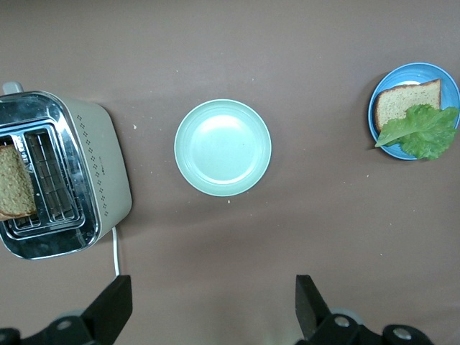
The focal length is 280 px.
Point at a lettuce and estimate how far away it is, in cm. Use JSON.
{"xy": [425, 129], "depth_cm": 56.7}
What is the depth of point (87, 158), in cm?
42.4
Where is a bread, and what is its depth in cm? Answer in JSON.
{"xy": [399, 104], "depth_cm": 57.8}
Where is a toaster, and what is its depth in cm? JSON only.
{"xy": [100, 180], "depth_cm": 45.5}
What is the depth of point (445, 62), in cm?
58.8
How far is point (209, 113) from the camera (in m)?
0.570
